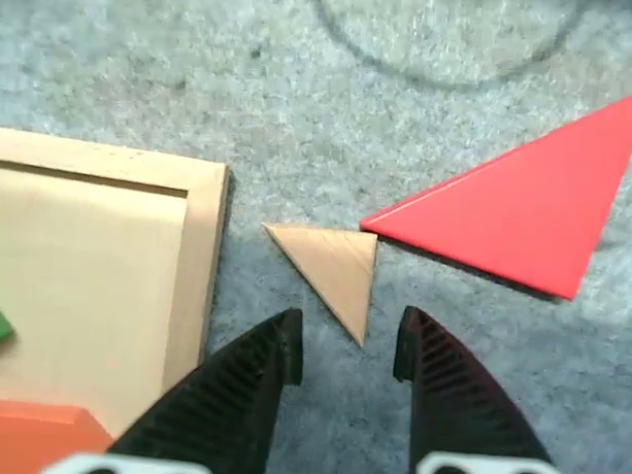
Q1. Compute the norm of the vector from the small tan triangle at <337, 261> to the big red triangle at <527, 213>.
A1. 5.8 centimeters

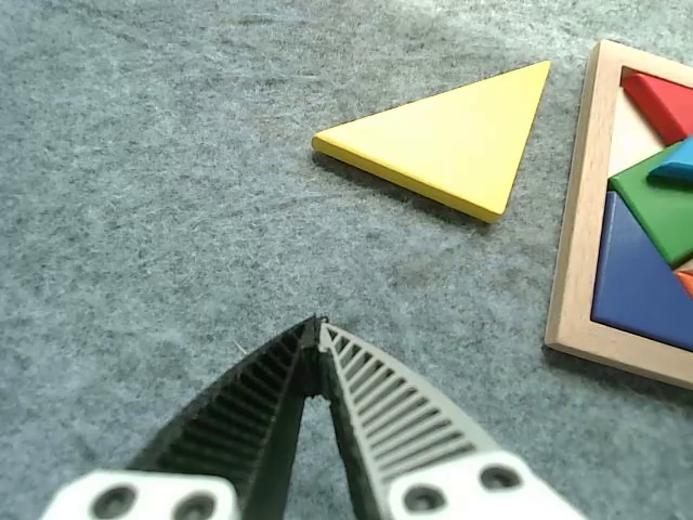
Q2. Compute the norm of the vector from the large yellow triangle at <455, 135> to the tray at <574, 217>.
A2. 4.8 centimeters

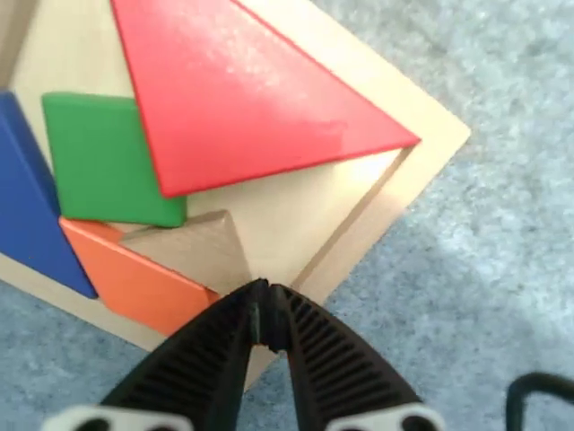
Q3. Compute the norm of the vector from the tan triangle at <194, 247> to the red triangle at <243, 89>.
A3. 5.1 centimeters

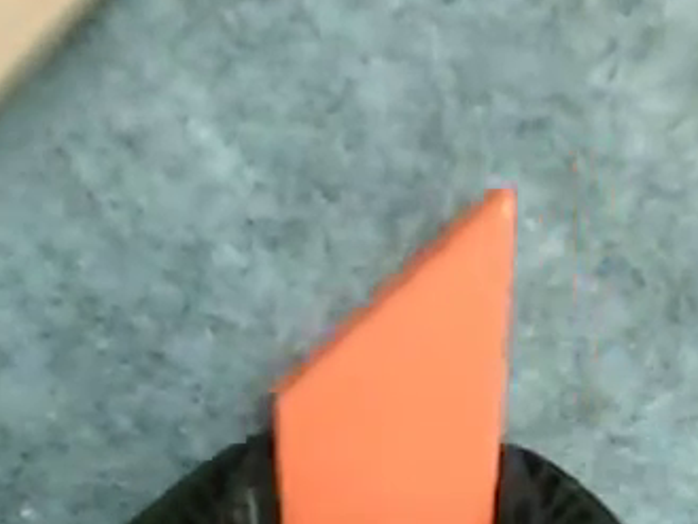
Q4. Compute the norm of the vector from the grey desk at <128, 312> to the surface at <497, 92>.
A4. 4.9 centimeters

